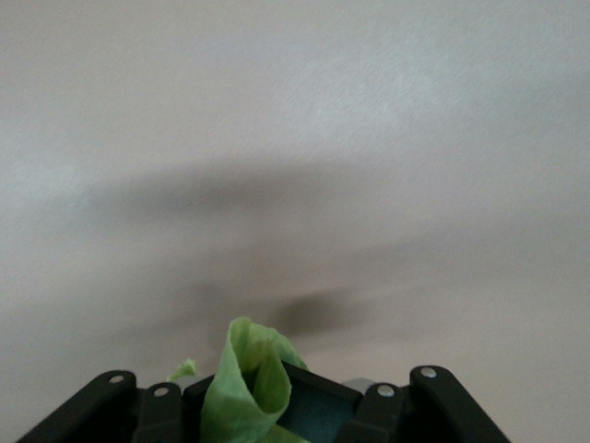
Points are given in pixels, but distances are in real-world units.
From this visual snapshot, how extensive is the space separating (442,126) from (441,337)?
0.142 meters

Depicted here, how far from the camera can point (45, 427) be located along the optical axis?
0.087 m

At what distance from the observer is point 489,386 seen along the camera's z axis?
25.5 centimetres

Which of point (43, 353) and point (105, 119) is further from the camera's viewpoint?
point (43, 353)

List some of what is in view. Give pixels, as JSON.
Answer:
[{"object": "lettuce", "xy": [247, 382]}]

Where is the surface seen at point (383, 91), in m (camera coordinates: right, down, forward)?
(0.051, -0.078, 0.211)

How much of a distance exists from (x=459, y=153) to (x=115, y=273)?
237mm

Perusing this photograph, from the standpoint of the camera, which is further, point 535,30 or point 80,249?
point 80,249

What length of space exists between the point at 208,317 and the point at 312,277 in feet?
0.256

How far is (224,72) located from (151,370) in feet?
0.694

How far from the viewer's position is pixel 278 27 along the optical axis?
0.670ft

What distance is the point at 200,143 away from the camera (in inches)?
8.68

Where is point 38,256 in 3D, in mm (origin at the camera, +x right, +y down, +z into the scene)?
(-176, 22, 240)

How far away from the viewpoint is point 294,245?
0.767 ft

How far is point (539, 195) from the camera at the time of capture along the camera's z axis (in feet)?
0.731

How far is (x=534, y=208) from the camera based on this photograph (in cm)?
22.5

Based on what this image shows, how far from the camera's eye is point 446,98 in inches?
8.31
